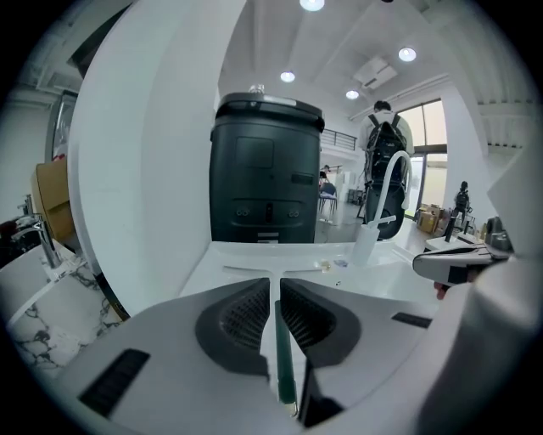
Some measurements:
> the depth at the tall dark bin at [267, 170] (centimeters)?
50 cm
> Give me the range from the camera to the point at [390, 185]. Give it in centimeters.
77 cm
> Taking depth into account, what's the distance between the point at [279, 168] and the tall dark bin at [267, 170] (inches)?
2 in
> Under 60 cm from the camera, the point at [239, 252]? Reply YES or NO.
YES
